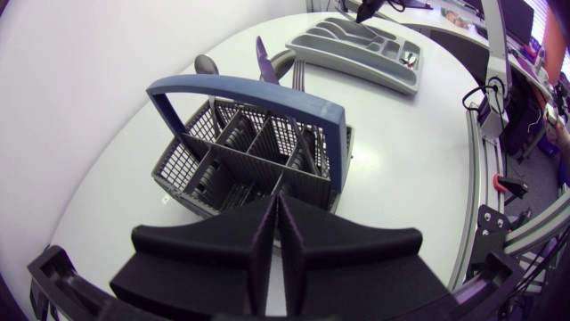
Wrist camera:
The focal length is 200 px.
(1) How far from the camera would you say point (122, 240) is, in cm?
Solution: 29.2 centimetres
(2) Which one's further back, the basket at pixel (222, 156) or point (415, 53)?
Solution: point (415, 53)
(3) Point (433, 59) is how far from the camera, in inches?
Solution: 18.8 inches
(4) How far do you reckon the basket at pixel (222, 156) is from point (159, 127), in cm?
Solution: 33.4 centimetres
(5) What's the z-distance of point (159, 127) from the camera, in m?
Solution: 0.474 metres
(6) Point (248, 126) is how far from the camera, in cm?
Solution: 29.7 centimetres
